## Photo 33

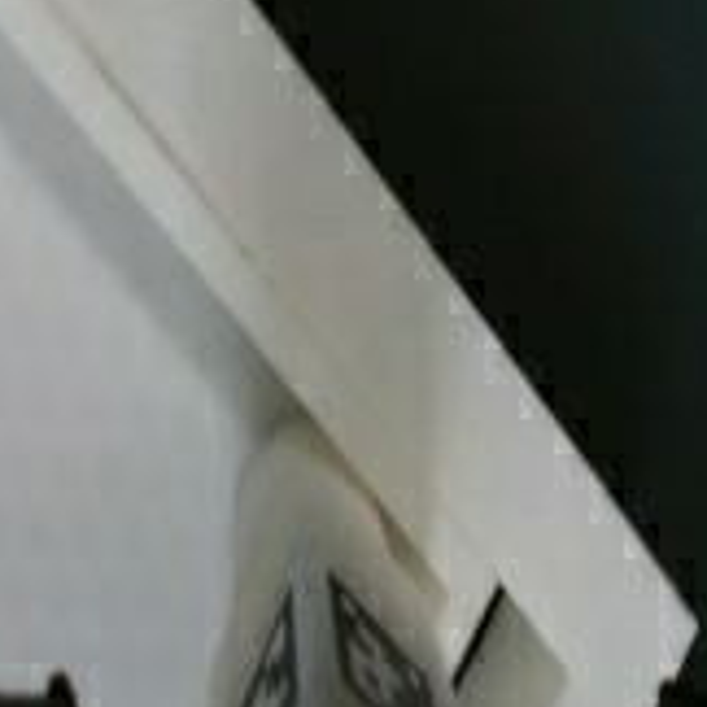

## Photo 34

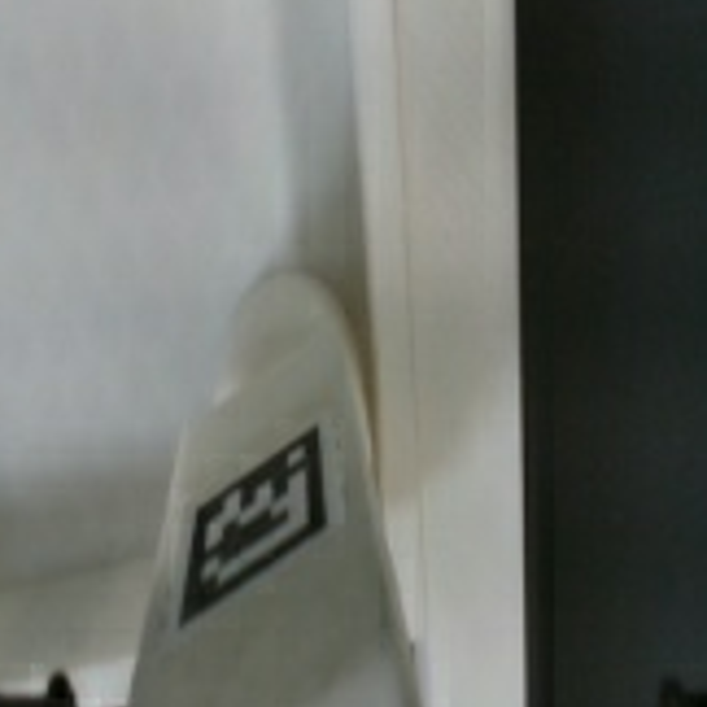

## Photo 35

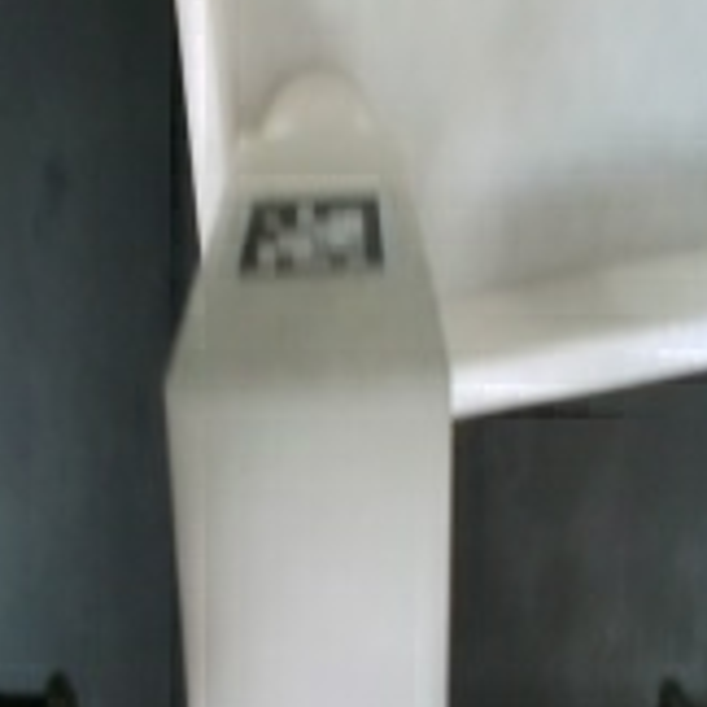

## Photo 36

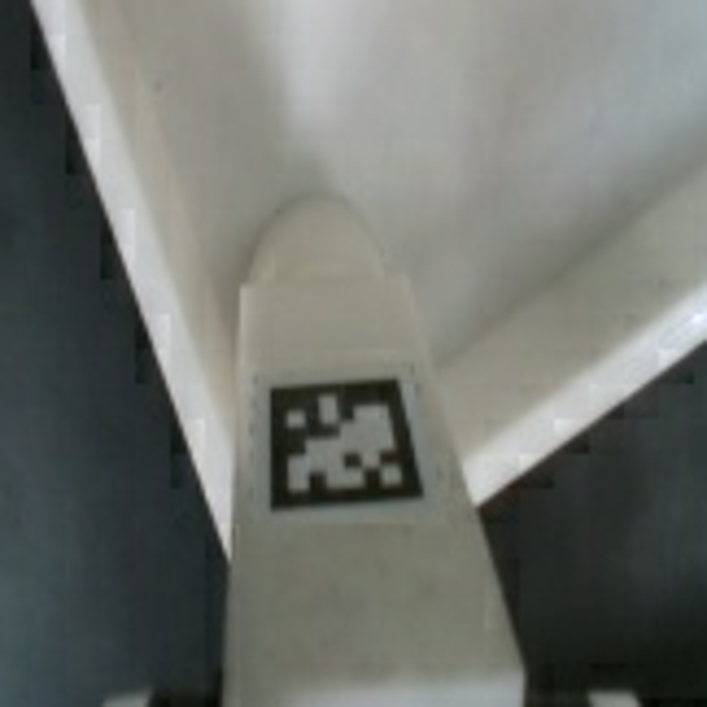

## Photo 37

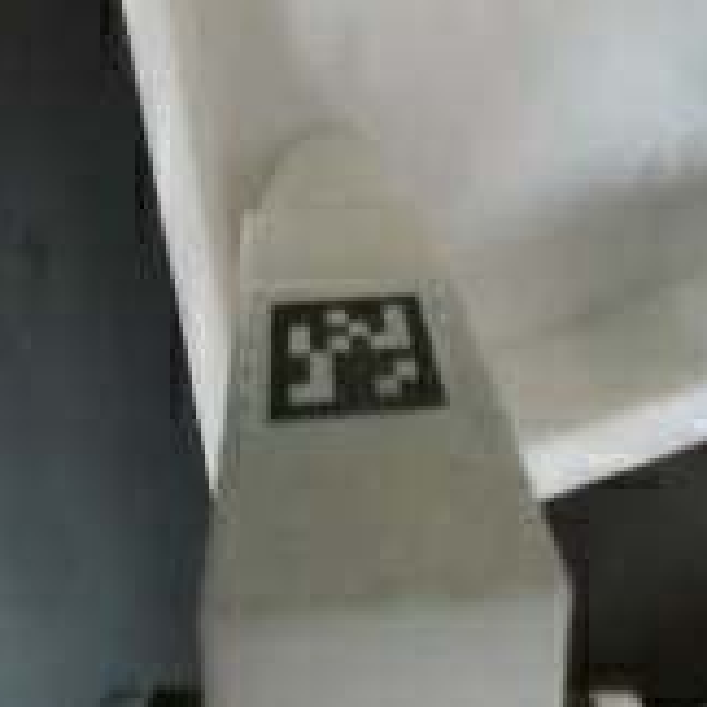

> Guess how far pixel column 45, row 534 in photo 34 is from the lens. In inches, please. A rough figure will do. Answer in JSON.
{"value_in": 6}
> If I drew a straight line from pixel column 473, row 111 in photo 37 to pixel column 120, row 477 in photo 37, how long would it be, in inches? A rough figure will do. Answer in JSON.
{"value_in": 4}
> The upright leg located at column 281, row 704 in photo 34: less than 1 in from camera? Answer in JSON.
{"value": false}
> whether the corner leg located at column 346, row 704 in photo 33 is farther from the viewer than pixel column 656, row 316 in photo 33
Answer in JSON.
{"value": false}
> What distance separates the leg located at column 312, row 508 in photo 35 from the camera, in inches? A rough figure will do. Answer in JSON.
{"value_in": 3}
